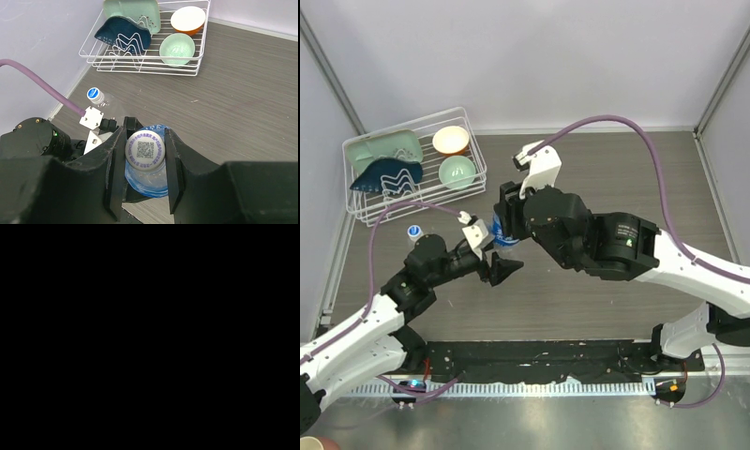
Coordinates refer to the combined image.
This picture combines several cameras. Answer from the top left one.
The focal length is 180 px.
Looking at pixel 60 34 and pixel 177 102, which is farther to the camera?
pixel 60 34

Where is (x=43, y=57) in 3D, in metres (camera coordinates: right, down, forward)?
(-0.362, -0.185, 0.613)

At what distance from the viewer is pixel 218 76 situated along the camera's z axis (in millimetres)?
587

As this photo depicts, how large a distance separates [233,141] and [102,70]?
517 millimetres

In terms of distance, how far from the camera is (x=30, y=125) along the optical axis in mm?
218

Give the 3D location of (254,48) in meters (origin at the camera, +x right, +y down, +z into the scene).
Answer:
(0.348, -0.208, 0.598)

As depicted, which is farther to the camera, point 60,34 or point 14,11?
point 60,34

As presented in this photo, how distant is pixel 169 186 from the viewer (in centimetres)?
12.0

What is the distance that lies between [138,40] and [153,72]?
12.2cm

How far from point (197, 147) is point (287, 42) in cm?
45.4

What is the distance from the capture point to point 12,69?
0.548 meters

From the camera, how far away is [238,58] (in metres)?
0.597

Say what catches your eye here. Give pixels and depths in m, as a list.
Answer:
- white cap (145, 148): 0.133 m

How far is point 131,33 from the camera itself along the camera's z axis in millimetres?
621

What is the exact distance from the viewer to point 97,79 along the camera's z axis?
691 mm

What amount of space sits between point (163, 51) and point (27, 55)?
42.9 cm

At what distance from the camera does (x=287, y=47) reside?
1.884 ft

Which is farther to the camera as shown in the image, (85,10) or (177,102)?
(85,10)
